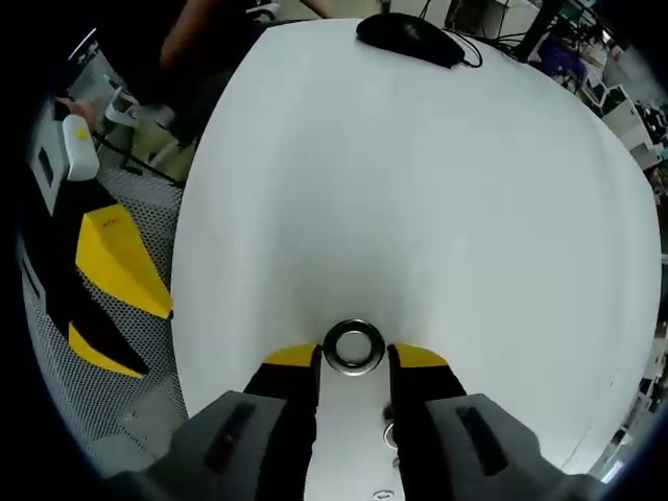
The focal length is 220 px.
1. depth of the washer at [353, 347]
Tell me briefly.
Looks like 12.3 cm.
2. Please determine how far apart the washer at [353, 347] and the white bench at [416, 188] are. Answer in a sentence.
They're about 10.7 cm apart.
3. Let me know the depth of pixel [483, 130]. Tell me briefly.
13.8 cm, roughly.
4. Identify whichever of pixel [448, 103] and pixel [491, 320] lies farther from the camera. Answer in a sentence.
My answer is pixel [448, 103].
5. Need to know if pixel [408, 65] is further from the camera than pixel [475, 350]. Reply YES or NO.
YES
